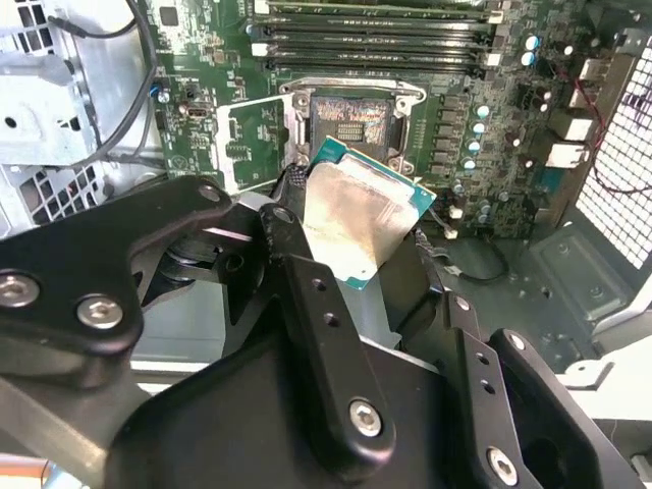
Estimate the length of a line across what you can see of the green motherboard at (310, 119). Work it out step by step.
Physical span ≈ 28.4 cm
Edge pixels: (156, 119), (548, 119)
Span in pixels = 548 − 156 = 392 px
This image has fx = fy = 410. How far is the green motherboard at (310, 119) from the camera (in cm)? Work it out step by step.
Distance from the camera = focal length × physical span / span in pixels = 410 × 28.4 / 392 = 29.7 cm
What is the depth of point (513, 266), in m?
0.317
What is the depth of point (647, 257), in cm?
22.4
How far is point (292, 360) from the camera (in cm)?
7.4
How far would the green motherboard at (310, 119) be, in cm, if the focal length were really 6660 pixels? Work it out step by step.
Distance from the camera = focal length × physical span / span in pixels = 6660 × 28.4 / 392 = 482.5 cm
